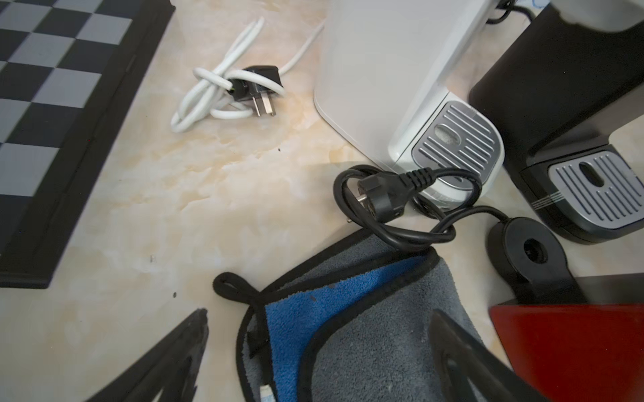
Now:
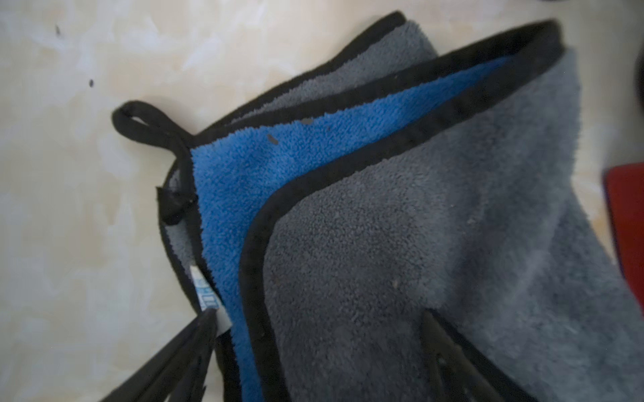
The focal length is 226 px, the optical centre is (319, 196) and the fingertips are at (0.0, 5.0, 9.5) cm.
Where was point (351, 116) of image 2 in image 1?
[354, 280]
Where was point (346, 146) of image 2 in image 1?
[353, 299]
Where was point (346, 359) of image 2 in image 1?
out of view
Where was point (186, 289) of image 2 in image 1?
out of view
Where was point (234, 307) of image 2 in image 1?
out of view
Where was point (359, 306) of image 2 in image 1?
out of view
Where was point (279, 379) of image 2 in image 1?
out of view
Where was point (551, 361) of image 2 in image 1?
out of view
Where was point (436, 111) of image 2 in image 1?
[395, 279]
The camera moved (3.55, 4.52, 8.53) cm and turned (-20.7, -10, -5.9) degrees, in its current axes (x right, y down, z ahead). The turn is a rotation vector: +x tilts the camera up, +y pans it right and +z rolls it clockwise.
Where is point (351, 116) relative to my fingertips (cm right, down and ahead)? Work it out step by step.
Match in image 1: (354, 280)
Lens distortion: small, but non-square pixels can throw off triangulation
Depth by eye ≈ 10.2 cm
Right of the camera ≈ 1.5 cm
Down from the camera ≈ -3.4 cm
Offset = (right, down, depth) - fingertips = (1.5, -3.4, 10.2) - (0.0, 5.0, 9.5) = (1.5, -8.4, 0.7) cm
Would the fingertips close on that exact spot? no
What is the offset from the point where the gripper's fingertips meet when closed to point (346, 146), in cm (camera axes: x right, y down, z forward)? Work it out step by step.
Match in image 1: (353, 299)
Lens distortion: small, but non-square pixels can throw off triangulation
Depth by eye ≈ 10.2 cm
Right of the camera ≈ 1.2 cm
Down from the camera ≈ -2.1 cm
Offset = (right, down, depth) - fingertips = (1.2, -2.1, 10.2) - (0.0, 5.0, 9.5) = (1.2, -7.1, 0.7) cm
Would the fingertips close on that exact spot? no
